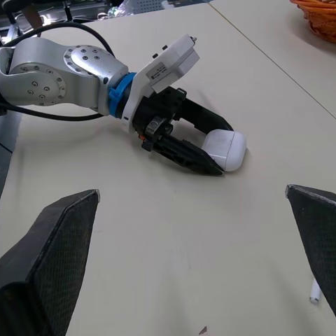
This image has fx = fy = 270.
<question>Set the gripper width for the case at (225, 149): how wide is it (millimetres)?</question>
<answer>52 millimetres</answer>
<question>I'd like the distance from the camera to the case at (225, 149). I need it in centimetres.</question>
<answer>29.6 centimetres</answer>
